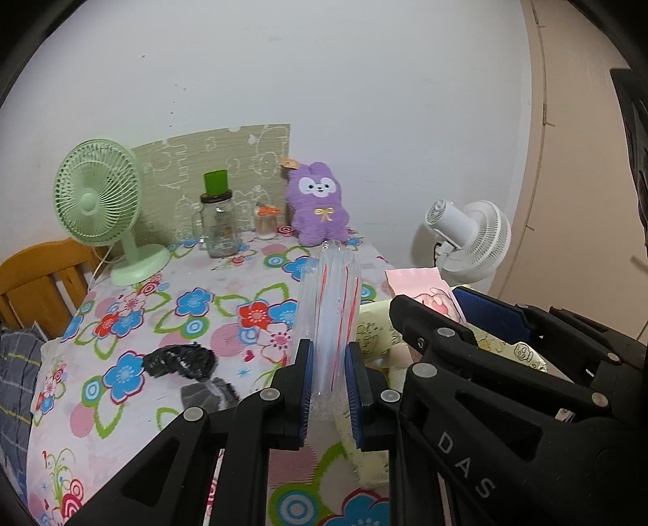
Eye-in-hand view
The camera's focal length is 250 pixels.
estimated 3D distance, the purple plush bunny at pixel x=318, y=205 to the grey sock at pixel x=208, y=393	45.1 centimeters
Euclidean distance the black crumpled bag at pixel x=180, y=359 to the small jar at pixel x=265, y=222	39.9 centimeters
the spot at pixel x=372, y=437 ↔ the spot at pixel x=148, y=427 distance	28.4 centimeters
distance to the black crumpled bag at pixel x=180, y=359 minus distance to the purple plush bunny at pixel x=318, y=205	-29.7 centimeters
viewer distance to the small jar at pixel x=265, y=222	57.0 centimeters
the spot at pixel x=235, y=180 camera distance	56.7 centimeters
